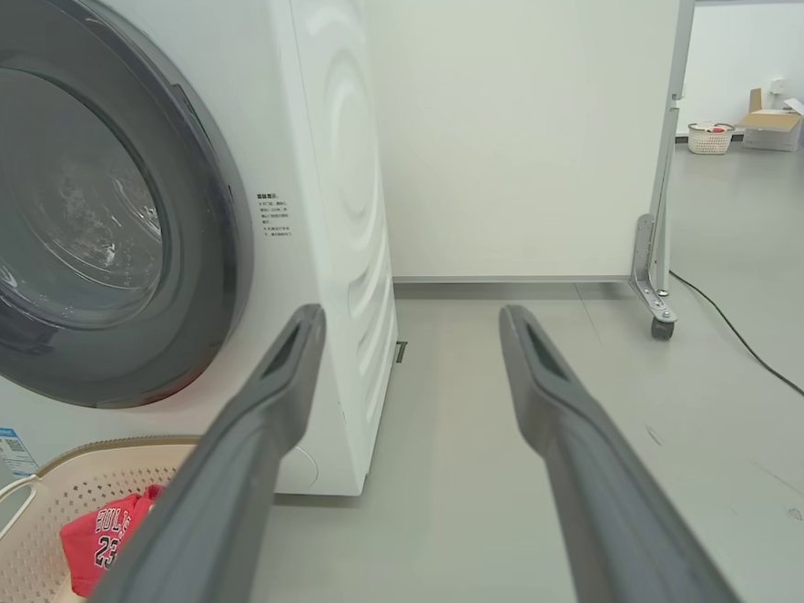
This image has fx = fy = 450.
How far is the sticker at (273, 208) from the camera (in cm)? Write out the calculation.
Actual span ≈ 4.2 cm
Opposite edges: (272, 192), (276, 237)
Span in the image = √((276 − 272)² + (237 − 192)²) = 45 px
Distance from the camera = focal length × actual span / span in the image = 450 × 4.2 / 45 = 42.0 cm
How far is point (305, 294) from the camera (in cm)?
45.5
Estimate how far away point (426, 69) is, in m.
0.799
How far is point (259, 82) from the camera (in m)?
0.373
